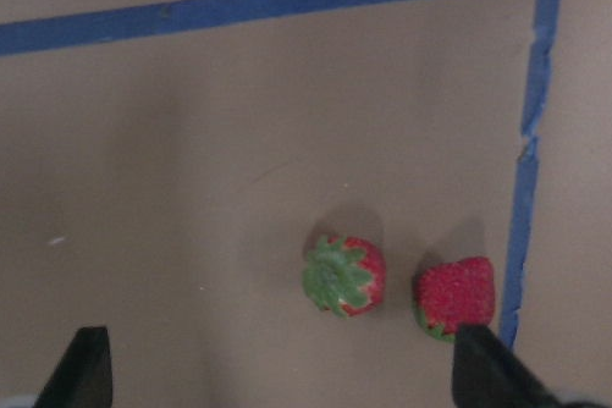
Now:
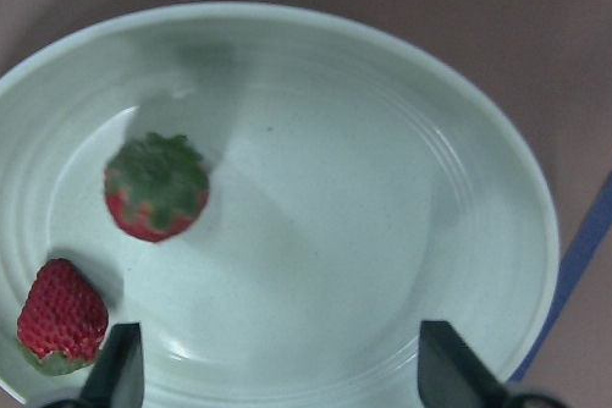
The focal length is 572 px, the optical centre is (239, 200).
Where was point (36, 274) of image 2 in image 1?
out of view
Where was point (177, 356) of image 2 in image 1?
out of view
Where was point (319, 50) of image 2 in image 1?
out of view
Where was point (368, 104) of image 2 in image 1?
out of view
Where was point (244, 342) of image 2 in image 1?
out of view
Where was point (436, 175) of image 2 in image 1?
out of view
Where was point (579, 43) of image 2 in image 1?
out of view
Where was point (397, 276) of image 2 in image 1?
out of view
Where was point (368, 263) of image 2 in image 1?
out of view
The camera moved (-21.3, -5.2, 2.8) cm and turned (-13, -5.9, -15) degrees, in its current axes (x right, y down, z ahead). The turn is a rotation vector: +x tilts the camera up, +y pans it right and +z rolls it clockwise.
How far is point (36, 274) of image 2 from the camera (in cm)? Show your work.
Match in image 1: out of view, so can't triangulate
Depth ~ 20.2 cm
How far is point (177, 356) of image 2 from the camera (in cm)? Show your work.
Match in image 1: out of view, so can't triangulate
Depth ~ 22.8 cm
